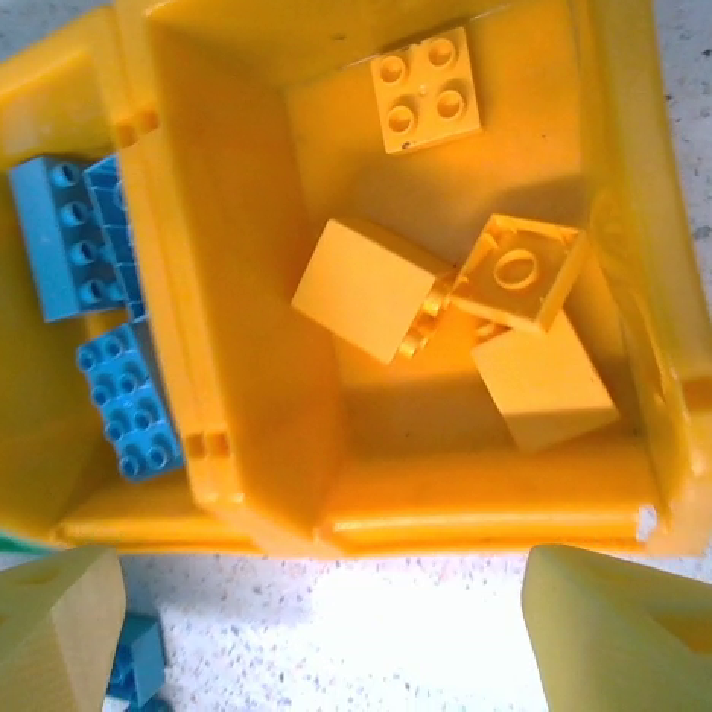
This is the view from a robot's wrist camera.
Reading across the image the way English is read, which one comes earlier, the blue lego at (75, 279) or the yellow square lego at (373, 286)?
the blue lego

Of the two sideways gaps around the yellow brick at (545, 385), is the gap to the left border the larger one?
yes

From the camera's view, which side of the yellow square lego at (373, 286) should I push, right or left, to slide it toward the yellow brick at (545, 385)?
left

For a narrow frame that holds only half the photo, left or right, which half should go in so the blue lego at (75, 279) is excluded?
right

